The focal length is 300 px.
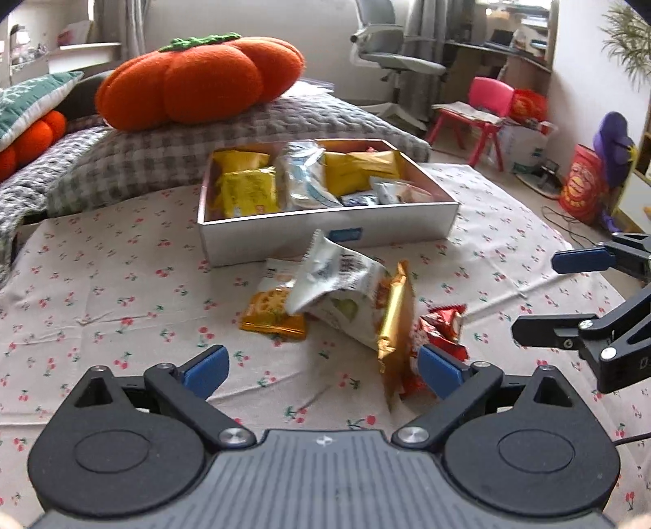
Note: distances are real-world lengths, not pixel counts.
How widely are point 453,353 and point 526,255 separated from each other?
0.216 m

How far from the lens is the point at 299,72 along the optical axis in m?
0.417

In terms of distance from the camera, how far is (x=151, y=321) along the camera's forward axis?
0.717 ft

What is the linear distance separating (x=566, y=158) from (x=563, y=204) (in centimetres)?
30.4

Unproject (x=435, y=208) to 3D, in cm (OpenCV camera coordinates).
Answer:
(11.2, -6.8, 28.2)

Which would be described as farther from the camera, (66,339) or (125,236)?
(125,236)

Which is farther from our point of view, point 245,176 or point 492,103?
point 492,103

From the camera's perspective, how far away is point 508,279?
0.271 meters

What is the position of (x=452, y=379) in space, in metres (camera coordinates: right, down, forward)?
(0.048, 0.038, 0.101)

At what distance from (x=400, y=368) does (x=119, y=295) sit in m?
0.248

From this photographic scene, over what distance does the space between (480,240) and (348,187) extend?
0.167 meters

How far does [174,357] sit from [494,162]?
182.2cm

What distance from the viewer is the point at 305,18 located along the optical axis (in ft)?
5.194

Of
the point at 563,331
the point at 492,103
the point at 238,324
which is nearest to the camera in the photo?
the point at 563,331

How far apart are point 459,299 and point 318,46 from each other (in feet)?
7.550

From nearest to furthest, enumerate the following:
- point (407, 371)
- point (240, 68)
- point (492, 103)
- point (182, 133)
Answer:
point (407, 371) → point (240, 68) → point (182, 133) → point (492, 103)

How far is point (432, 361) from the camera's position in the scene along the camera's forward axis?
0.121 meters

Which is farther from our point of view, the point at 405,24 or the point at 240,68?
the point at 405,24

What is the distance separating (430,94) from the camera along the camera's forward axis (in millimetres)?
1847

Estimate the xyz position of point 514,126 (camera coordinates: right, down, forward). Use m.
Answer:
(1.026, -0.804, 1.233)

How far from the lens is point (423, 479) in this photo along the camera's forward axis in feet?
0.148

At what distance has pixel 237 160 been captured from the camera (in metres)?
0.334

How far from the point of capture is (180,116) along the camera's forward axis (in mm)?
342
